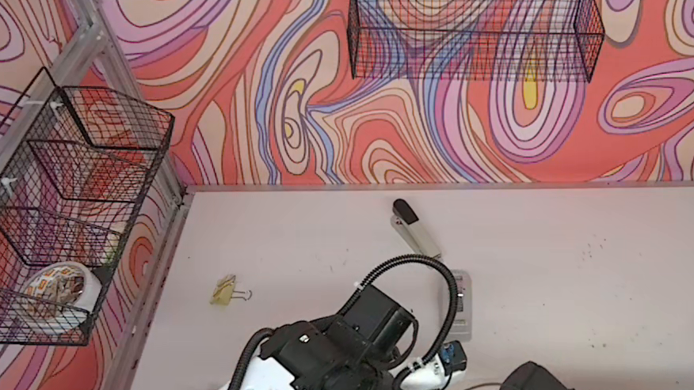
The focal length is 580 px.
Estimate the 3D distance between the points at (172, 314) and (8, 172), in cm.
42.2
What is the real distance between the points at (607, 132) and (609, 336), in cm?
42.4
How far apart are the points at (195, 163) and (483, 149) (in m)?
0.602
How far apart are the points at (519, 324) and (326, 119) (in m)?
0.544
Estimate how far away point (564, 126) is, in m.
1.165
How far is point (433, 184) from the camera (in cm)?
126.2
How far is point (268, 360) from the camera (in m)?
0.529
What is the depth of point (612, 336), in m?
1.000
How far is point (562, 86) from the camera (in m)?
1.092
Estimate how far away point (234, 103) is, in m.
1.109
